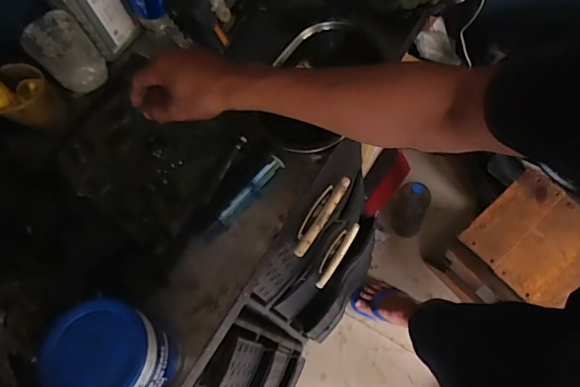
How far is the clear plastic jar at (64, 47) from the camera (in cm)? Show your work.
Edges: (37, 18), (94, 91)
Real size ~ 12.6 cm
Apparent size = sqrt((94 - 37)**2 + (91 - 18)**2) = 93 px
Focal length ~ 460 px
Distance from the camera = focal length * real size / apparent size = 460 * 12.6 / 93 = 62.3 cm
